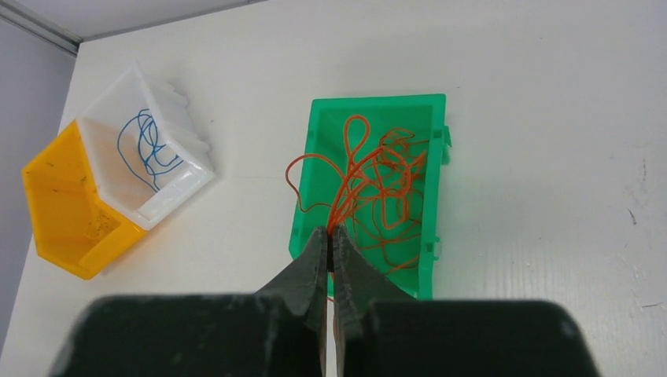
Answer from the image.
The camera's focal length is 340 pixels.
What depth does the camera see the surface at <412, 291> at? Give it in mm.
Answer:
319 mm
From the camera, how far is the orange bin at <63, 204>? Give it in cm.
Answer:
49.1 cm
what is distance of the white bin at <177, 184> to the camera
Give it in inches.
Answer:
16.1 in
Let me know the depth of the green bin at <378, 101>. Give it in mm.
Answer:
294 mm
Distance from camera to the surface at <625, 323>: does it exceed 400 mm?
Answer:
No
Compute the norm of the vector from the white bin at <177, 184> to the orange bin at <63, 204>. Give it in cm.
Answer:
22.2 cm
